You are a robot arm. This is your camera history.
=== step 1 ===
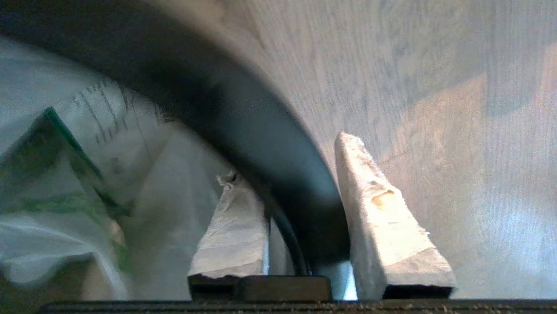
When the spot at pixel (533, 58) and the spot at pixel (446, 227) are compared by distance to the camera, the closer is the spot at pixel (533, 58).
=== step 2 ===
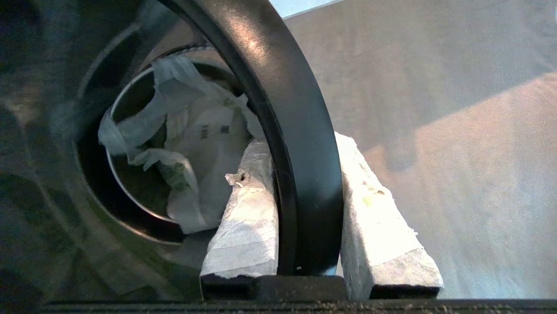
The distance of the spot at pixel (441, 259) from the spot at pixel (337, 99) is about 54.0 centimetres.
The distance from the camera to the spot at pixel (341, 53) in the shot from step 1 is 43.1 centimetres.
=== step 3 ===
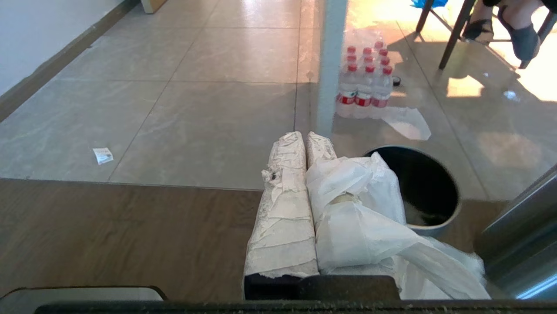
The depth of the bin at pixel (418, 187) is 63.6 centimetres.
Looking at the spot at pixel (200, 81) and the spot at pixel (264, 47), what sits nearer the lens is the spot at pixel (200, 81).
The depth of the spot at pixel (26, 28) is 130.2 centimetres.
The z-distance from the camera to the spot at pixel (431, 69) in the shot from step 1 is 46.1 centimetres.
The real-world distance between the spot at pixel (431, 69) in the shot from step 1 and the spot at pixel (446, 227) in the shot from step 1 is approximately 34.2 centimetres.
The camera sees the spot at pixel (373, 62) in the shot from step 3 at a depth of 107.4 centimetres.
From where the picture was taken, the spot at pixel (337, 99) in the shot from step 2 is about 75.8 centimetres away.
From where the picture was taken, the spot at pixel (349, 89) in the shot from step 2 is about 76.6 centimetres away.
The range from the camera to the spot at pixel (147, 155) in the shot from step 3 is 104.3 centimetres.
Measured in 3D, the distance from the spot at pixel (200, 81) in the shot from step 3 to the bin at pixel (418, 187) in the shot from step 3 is 110.9 centimetres.
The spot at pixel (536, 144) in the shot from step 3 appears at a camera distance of 107.0 centimetres.
